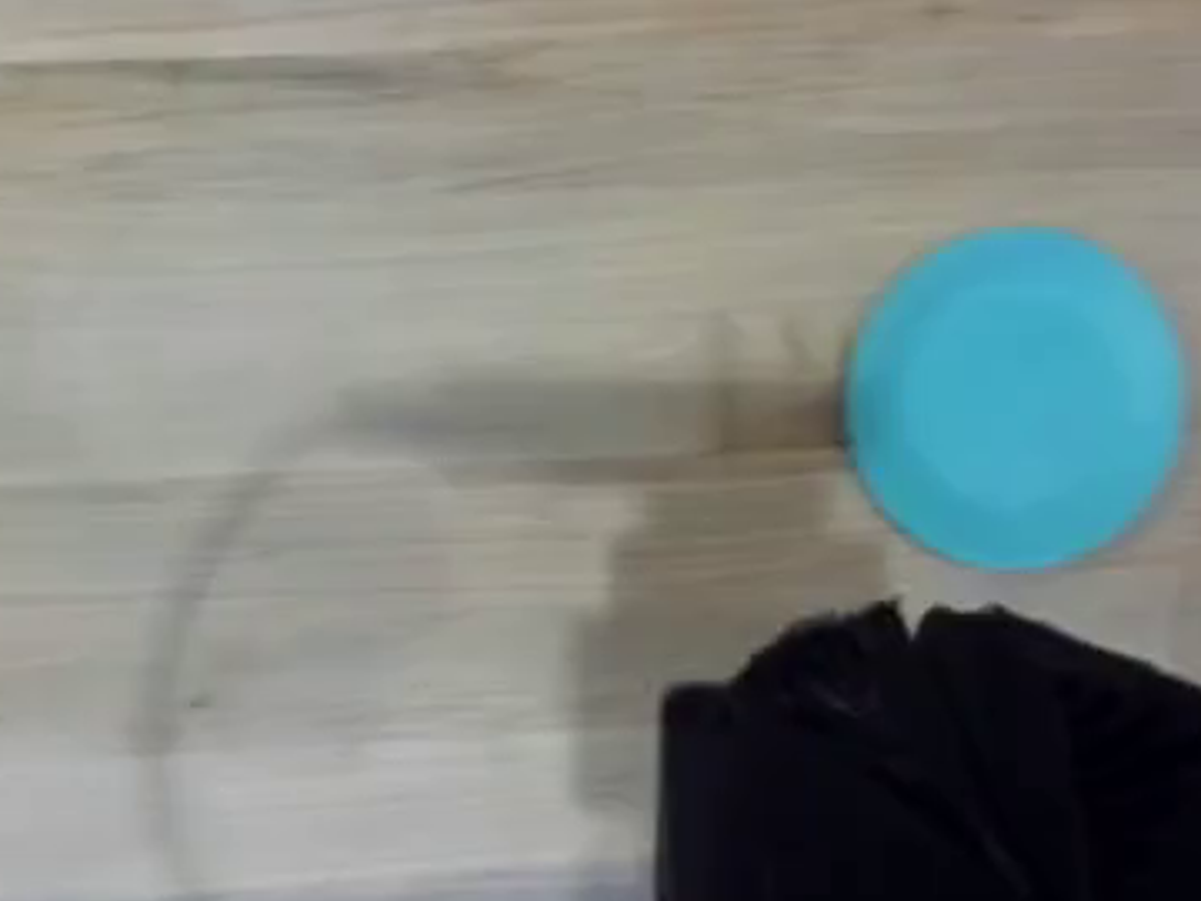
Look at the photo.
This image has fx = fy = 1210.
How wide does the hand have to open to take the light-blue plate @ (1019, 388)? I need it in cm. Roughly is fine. Somewhere near 12 centimeters.
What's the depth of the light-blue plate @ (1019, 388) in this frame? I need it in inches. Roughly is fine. Somewhere near 16 inches.
